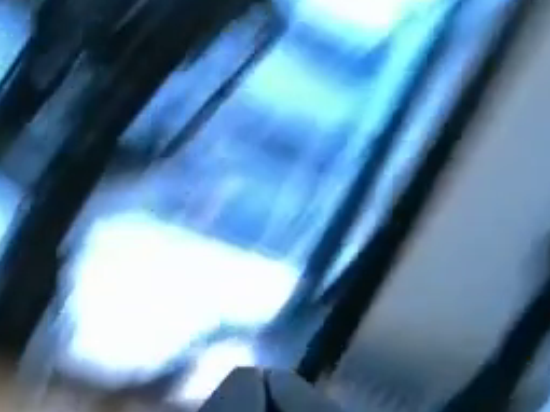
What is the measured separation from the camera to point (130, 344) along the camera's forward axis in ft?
2.825

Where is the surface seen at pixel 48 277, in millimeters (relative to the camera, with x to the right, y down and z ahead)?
(-277, 86, 822)

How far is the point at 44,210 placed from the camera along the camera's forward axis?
2.687 ft

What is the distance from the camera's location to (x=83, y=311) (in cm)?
85.5

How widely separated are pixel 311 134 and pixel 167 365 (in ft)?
1.118

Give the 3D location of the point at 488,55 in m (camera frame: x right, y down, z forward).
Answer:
(0.220, -0.155, 0.780)

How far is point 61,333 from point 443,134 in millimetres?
505

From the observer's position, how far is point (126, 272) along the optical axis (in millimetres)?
847

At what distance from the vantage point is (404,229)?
82.5 centimetres

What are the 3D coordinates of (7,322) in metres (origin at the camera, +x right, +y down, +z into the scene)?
(-0.329, 0.142, 0.817)

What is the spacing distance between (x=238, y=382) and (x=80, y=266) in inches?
31.13

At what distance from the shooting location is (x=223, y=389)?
0.094 m

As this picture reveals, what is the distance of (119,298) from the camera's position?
0.850 m

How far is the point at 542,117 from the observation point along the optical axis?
3323 millimetres

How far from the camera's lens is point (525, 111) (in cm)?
332.6
